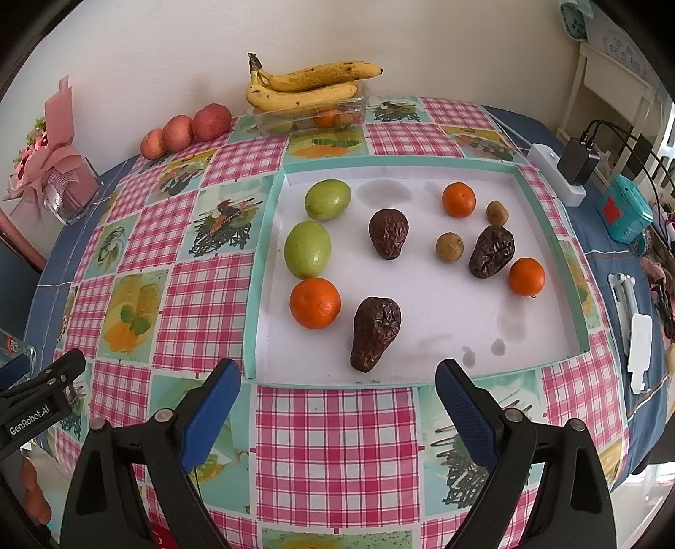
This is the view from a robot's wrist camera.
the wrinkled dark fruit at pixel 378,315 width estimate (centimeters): 2.9
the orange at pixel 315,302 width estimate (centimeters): 3.7
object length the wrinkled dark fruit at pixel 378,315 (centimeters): 4.9
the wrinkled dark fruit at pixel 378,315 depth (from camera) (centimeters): 17.1
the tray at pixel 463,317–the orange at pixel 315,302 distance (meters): 0.119
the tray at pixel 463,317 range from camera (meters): 0.192
